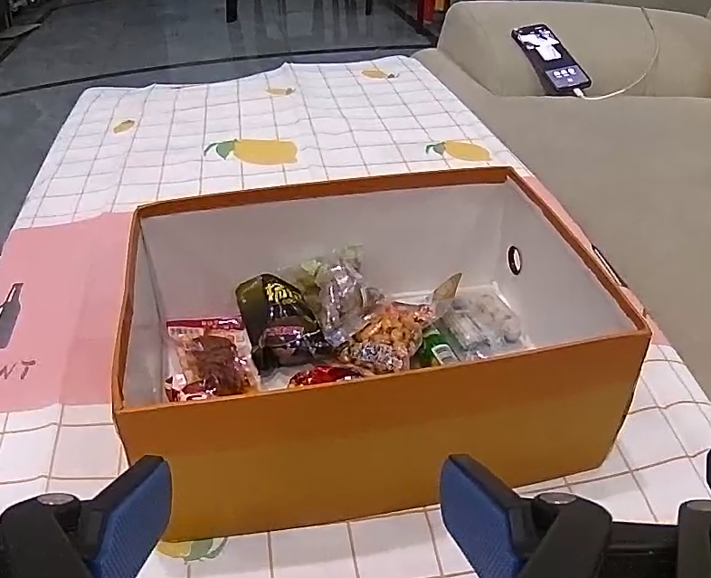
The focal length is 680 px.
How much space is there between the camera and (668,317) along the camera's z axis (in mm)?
565

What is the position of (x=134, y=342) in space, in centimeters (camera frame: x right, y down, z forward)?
(-13.3, 3.2, 39.0)

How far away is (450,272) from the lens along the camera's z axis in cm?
56.5

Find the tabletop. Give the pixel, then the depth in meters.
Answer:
[32, 454], 0.420 meters

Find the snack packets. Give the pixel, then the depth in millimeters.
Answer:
(333, 325), 481 millimeters

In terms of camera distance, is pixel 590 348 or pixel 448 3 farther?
pixel 448 3

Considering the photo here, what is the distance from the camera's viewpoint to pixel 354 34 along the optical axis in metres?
2.853

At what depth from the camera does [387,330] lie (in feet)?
1.593

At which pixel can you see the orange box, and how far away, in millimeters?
[375, 438], 349 millimeters

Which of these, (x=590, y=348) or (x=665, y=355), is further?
(x=665, y=355)

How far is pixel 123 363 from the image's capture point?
0.351 meters

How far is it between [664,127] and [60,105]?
204.3cm

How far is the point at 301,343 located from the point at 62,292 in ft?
0.830

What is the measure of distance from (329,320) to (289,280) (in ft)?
0.226

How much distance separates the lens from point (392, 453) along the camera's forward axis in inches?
14.12

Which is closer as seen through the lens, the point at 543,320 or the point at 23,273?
the point at 543,320

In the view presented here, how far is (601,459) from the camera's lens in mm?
414

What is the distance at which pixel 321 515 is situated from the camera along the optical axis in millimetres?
380

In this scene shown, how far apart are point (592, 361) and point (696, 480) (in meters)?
0.146

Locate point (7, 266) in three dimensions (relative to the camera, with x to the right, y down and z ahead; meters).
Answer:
(-0.350, -0.025, 0.619)
